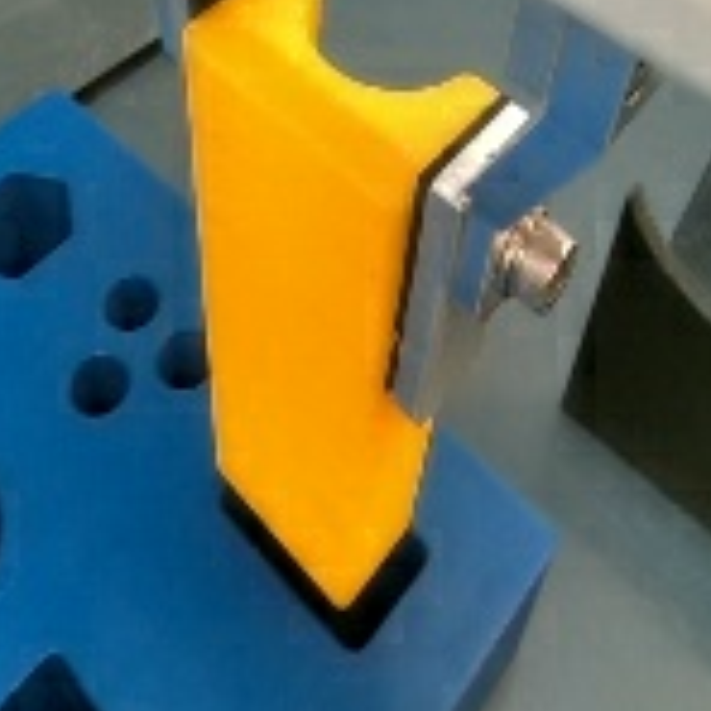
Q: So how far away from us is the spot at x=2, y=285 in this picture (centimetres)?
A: Approx. 23.5 cm.
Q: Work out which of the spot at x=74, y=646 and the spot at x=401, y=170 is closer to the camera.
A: The spot at x=401, y=170.
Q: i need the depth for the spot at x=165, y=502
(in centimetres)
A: Approx. 19.7 cm.
